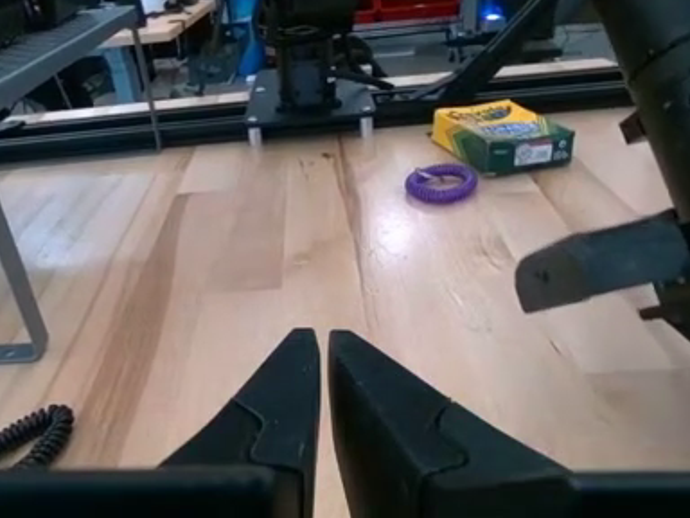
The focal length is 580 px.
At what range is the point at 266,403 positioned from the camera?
0.242 ft

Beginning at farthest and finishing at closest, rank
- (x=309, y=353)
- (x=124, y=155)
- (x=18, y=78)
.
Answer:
(x=124, y=155), (x=18, y=78), (x=309, y=353)

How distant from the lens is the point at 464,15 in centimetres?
371.3

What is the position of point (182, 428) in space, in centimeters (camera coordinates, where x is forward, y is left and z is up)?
(25.0, 7.2, -7.5)

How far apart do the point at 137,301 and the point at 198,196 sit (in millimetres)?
146

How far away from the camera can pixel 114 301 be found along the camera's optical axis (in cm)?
33.8

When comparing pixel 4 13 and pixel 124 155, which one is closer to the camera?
pixel 4 13

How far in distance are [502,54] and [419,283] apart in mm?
311

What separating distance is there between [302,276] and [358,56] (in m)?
0.39

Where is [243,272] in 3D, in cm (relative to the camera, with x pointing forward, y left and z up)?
(36.0, 6.4, -0.9)

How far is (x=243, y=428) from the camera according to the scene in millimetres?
67

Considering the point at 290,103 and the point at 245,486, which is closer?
the point at 245,486

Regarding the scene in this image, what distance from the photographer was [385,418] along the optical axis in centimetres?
7.2

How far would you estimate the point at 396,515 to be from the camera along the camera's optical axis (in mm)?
69

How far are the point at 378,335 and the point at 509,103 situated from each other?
317mm

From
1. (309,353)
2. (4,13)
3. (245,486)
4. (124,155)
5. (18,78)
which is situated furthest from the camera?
(124,155)

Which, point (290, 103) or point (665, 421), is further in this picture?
point (290, 103)

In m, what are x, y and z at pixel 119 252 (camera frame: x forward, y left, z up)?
(0.389, 0.157, 0.004)

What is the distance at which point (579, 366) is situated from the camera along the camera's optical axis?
0.916 ft

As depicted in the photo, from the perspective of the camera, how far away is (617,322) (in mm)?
306

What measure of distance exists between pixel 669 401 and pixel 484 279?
112 millimetres

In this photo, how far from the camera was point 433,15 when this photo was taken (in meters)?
3.80

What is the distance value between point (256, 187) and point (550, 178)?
0.22 m
